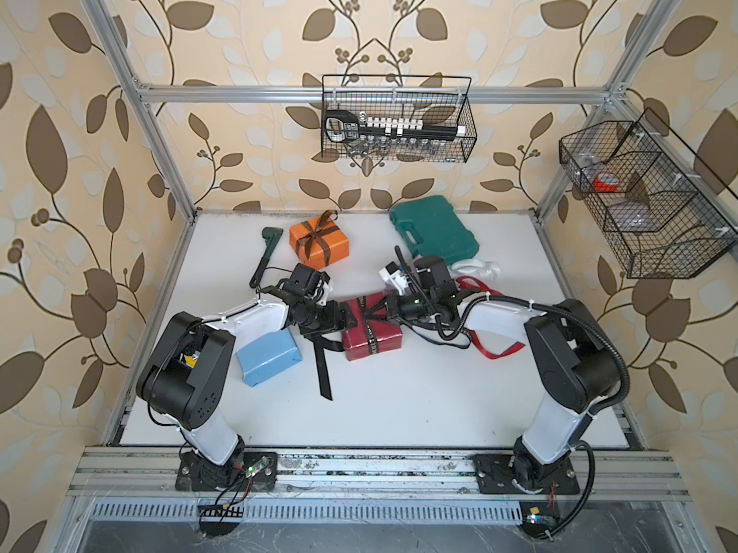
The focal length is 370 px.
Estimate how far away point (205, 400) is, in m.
0.471
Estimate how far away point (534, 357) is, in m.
0.521
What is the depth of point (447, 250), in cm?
105.5
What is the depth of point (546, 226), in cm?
124.6
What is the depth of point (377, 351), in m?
0.889
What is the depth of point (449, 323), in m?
0.719
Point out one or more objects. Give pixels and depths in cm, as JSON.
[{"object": "green plastic tool case", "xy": [430, 226], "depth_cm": 113.2}]
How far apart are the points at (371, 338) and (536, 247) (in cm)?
63.7
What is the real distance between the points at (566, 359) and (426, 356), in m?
0.453
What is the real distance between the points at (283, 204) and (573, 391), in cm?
97.2
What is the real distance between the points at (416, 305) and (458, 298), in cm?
11.2
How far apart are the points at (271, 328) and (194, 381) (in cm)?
18.3
